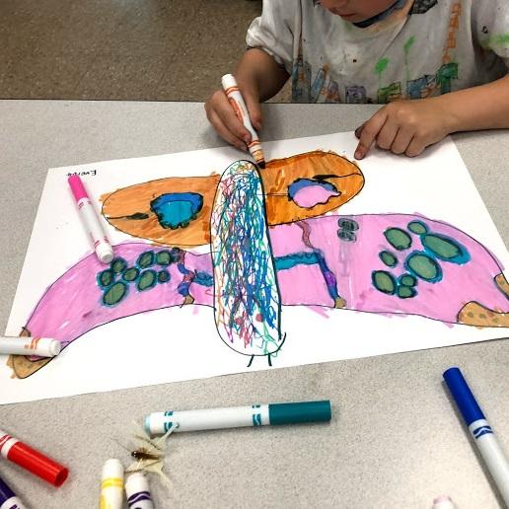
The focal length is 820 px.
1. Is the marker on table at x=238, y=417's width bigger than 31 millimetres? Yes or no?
No.
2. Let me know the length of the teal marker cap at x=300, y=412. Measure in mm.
49 millimetres.
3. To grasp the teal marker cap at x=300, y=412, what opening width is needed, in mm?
15 millimetres.
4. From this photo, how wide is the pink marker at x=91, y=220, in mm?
16 millimetres.
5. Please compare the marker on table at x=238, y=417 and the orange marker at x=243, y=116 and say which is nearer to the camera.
The marker on table.
